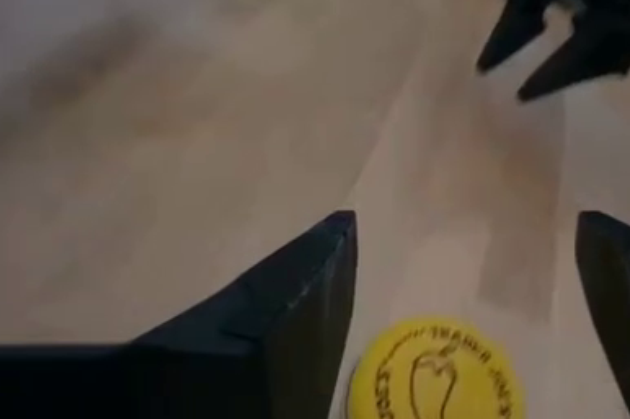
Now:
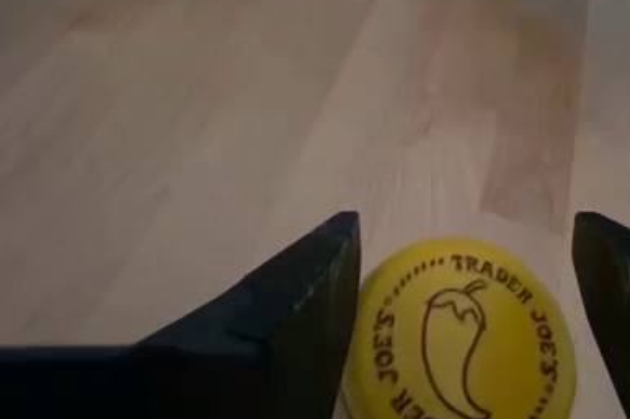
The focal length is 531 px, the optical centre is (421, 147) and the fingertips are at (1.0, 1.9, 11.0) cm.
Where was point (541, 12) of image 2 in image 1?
[525, 137]
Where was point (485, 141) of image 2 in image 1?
[480, 241]
